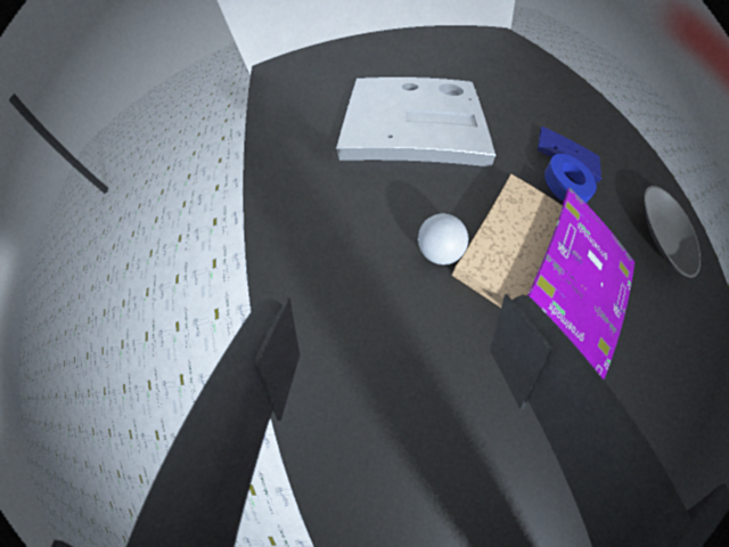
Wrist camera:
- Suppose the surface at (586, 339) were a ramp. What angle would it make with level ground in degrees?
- Approx. 13 deg
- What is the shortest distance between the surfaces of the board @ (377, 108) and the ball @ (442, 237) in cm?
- Approx. 8.6 centimetres
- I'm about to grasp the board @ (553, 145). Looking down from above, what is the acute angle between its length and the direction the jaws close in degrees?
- Approx. 29 deg
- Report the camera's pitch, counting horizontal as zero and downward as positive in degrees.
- Approx. 67 deg
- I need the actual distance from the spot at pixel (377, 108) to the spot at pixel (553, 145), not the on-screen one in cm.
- Approx. 22.2 centimetres
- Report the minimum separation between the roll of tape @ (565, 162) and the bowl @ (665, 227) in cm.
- Approx. 8.1 centimetres
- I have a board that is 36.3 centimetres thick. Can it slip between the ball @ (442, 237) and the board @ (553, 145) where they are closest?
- No
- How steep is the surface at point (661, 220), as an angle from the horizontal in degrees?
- Approx. 2 deg
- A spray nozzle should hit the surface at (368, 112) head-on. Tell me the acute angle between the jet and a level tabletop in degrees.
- Approx. 90 deg
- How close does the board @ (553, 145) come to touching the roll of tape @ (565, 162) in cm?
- Approx. 0.5 centimetres
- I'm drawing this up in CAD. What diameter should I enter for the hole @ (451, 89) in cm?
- Approx. 3.4 centimetres
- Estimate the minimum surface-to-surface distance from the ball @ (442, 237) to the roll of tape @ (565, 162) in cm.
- Approx. 13.5 centimetres
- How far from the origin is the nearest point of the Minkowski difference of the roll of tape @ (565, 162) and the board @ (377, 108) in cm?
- Approx. 6.7 centimetres
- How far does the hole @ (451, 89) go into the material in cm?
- Approx. 1.4 centimetres
